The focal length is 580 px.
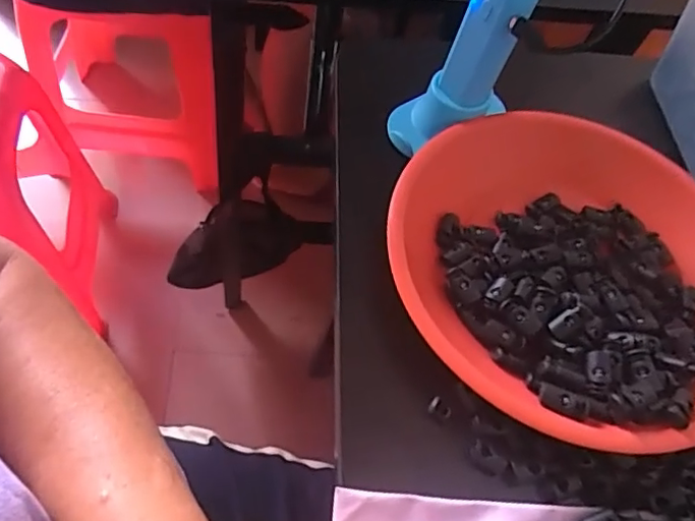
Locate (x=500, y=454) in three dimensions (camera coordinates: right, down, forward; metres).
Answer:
(0.069, 0.089, 0.290)

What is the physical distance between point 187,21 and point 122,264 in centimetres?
55.4

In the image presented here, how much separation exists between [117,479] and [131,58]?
1306 mm

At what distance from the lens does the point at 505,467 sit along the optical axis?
0.288m

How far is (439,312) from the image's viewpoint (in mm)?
317

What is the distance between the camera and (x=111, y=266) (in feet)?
3.646

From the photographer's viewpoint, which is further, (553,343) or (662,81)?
(662,81)

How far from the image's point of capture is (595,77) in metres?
0.438

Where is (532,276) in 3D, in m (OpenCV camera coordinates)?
(0.098, 0.007, 0.330)

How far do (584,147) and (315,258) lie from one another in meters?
0.764

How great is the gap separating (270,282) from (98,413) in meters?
0.848

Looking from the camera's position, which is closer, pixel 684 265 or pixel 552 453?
pixel 552 453

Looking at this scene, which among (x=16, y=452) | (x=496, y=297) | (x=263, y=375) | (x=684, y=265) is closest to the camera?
(x=16, y=452)

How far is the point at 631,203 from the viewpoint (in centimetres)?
36.7

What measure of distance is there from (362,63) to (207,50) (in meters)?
0.832

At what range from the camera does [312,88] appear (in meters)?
0.648

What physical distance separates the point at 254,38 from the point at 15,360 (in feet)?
2.689

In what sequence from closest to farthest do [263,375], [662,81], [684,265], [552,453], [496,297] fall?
[552,453] → [496,297] → [684,265] → [662,81] → [263,375]

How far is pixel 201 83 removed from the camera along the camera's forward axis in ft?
4.466

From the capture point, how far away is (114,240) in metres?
1.124

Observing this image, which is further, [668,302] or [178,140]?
[178,140]

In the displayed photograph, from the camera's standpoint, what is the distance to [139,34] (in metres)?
1.256

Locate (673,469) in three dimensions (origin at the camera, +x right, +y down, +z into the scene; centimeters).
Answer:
(14.7, 9.5, 29.9)
